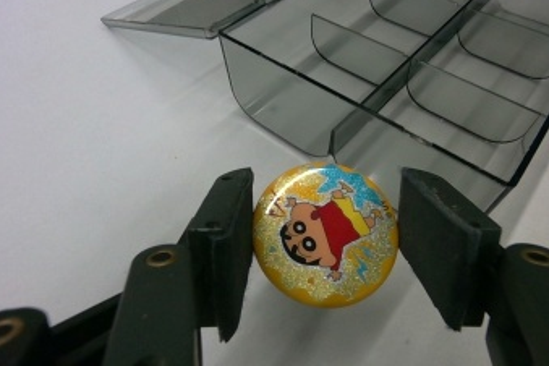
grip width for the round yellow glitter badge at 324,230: 0.04 m
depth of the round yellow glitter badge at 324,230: 0.09 m
